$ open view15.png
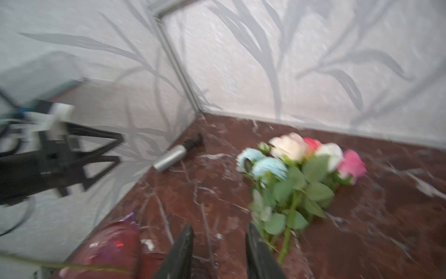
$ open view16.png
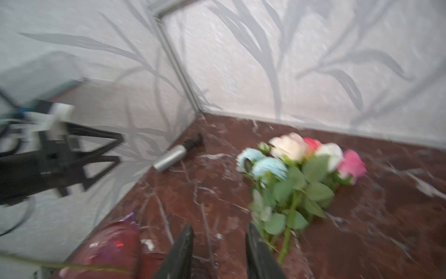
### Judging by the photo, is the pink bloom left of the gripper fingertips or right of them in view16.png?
Right.

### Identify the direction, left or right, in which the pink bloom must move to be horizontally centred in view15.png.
Left.

